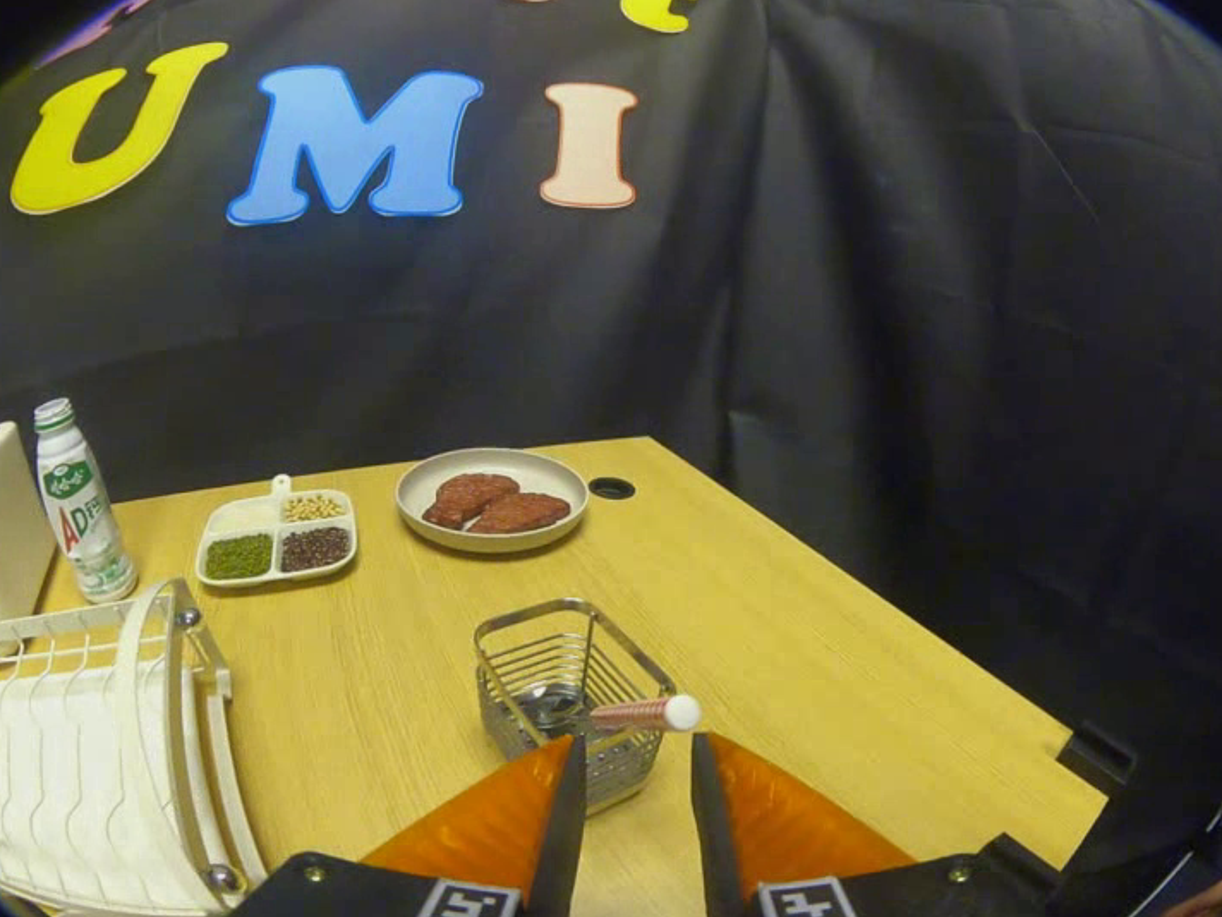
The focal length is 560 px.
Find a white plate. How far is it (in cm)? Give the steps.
Location: (544, 478)
Edge pixels: (397, 500), (587, 500)
Apparent size = 587 - 397 = 190 px
True size ≈ 20.6 cm
Depth = focal length · true size / apparent size = 560 · 20.6 / 190 = 60.7 cm
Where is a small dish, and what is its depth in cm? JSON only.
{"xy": [256, 516], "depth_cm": 47.7}
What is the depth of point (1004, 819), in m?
0.247
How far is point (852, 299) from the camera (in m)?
0.834
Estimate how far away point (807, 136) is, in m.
0.764
